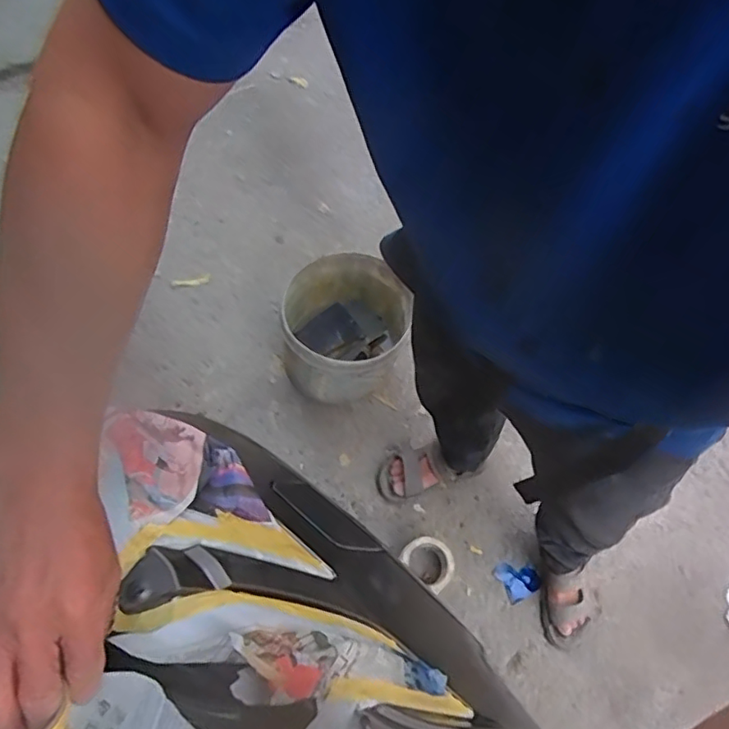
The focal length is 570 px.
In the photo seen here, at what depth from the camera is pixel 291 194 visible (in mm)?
1553

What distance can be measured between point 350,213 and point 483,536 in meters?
0.927

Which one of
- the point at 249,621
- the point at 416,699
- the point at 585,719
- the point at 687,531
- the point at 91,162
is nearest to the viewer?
the point at 91,162

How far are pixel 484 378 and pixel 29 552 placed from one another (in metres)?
0.359

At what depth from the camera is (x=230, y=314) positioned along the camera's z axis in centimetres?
132.7

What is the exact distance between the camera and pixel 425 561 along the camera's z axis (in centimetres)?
115.1

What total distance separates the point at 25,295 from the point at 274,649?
27.7 cm

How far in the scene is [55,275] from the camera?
1.013ft

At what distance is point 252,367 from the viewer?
130.5cm

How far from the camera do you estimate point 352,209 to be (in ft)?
5.271

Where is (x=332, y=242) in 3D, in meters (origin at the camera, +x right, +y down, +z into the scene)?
(-0.086, -0.331, 1.551)

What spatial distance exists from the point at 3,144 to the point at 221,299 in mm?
945

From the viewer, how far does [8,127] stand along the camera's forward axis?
1739 millimetres

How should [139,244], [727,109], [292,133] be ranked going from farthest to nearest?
[292,133]
[139,244]
[727,109]

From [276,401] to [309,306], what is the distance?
0.749 ft

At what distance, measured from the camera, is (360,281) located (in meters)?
1.266

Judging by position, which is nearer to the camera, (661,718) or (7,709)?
(7,709)

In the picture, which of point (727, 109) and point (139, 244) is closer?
point (727, 109)

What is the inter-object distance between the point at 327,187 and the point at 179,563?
4.403 ft

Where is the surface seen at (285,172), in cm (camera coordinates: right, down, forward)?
(-21.6, -52.2, 155.4)

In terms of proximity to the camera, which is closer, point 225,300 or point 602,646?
point 602,646

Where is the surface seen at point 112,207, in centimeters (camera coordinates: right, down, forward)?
(-13.8, -8.6, 31.3)

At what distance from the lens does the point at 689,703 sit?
1148 mm
